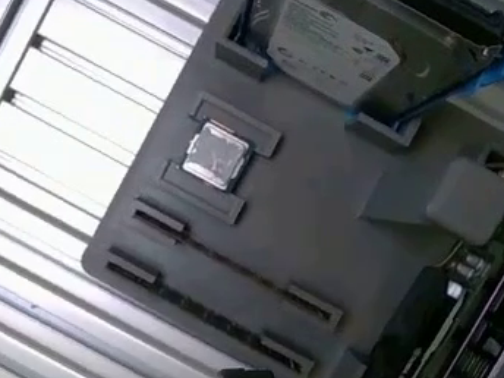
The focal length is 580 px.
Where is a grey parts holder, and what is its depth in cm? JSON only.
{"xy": [267, 264], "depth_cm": 37.1}
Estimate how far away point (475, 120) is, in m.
0.365
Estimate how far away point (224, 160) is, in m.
0.356
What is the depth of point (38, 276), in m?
0.381
